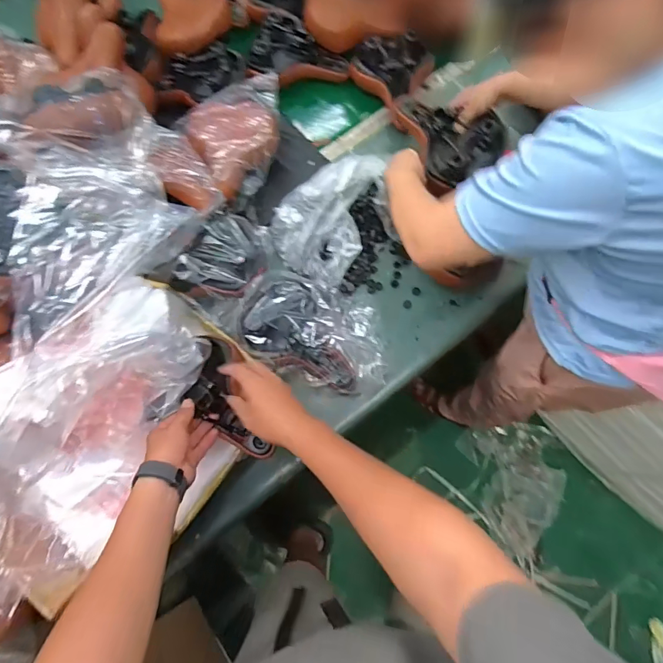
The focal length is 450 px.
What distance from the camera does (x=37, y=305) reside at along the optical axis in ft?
2.066

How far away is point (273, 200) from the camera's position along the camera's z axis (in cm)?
99.3

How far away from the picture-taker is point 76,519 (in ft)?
2.371

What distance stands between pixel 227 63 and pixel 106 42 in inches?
9.77

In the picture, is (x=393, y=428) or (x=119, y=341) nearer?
(x=119, y=341)

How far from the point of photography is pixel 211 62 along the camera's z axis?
3.379 ft

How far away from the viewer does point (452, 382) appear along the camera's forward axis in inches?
58.89

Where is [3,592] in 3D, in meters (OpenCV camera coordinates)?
(-0.396, 0.315, 0.564)

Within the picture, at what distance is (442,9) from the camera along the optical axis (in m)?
1.066

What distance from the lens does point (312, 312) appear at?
0.805m

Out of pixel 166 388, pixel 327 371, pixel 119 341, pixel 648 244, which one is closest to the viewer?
pixel 648 244

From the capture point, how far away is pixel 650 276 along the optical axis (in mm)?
552

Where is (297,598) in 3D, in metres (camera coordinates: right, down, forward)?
(-0.055, 0.427, 0.744)

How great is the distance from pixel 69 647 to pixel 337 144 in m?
0.993

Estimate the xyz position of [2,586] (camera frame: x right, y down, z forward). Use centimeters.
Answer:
(-39.8, 30.8, 56.3)

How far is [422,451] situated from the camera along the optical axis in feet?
4.801

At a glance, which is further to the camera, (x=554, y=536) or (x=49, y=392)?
(x=554, y=536)

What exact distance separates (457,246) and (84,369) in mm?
523

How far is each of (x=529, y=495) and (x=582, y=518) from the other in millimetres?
198

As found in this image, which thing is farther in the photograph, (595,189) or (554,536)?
(554,536)

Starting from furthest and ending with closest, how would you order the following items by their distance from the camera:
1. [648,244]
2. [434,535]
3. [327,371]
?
[327,371]
[648,244]
[434,535]

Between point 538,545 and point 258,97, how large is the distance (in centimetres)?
142.5

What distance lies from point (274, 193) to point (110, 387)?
529 mm
